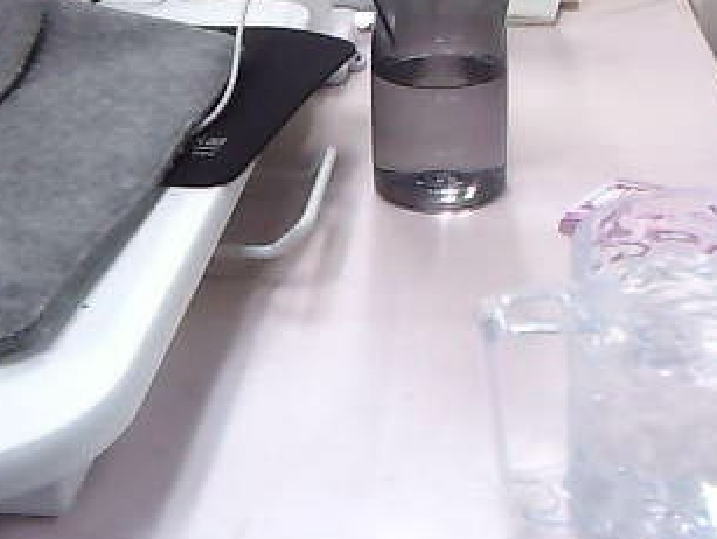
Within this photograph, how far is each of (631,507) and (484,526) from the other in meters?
0.05

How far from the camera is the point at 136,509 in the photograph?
0.36 metres

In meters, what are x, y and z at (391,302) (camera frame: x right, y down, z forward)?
(0.014, 0.014, 0.466)

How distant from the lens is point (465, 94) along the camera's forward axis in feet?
1.68

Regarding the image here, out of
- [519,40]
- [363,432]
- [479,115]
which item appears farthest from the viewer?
[519,40]

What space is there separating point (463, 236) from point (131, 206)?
177mm

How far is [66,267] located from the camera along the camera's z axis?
1.170 ft

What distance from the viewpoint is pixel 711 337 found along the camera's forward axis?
0.28 meters

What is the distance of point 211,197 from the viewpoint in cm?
43.3

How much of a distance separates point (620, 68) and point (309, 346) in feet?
1.25

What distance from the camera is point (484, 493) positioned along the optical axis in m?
0.36

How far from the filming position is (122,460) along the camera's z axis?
0.38 meters

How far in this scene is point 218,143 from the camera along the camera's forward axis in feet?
1.55

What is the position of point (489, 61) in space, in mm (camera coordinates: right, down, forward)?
(64, -102, 513)

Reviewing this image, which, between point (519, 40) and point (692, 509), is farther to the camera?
point (519, 40)

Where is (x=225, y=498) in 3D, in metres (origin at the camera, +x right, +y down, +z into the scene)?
(-0.045, 0.077, 0.361)

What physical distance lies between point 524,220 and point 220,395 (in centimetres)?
19.3

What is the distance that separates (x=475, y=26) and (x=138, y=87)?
0.529 ft

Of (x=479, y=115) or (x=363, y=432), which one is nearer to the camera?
(x=363, y=432)

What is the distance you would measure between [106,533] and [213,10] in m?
0.41

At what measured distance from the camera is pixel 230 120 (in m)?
0.49

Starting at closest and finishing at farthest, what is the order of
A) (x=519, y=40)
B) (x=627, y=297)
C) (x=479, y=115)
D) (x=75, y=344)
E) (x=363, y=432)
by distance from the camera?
(x=627, y=297), (x=75, y=344), (x=363, y=432), (x=479, y=115), (x=519, y=40)

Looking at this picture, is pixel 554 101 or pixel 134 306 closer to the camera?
pixel 134 306
